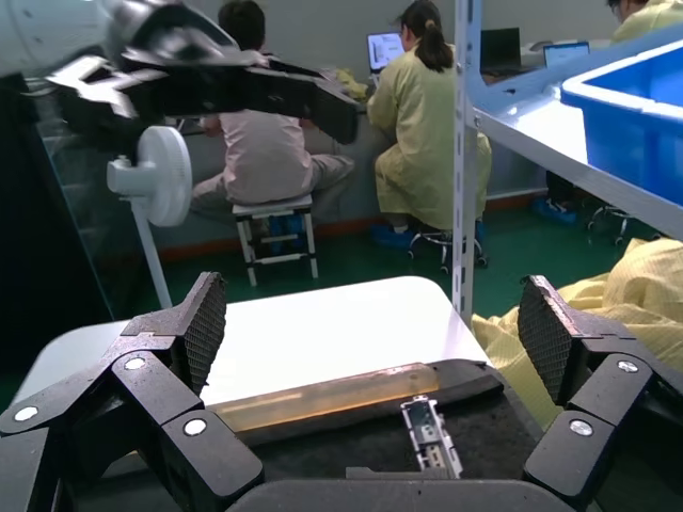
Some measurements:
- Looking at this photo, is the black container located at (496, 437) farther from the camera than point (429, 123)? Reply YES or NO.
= NO
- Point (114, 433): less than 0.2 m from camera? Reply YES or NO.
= YES
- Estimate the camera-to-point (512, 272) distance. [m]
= 2.25
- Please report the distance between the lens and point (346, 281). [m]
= 2.29
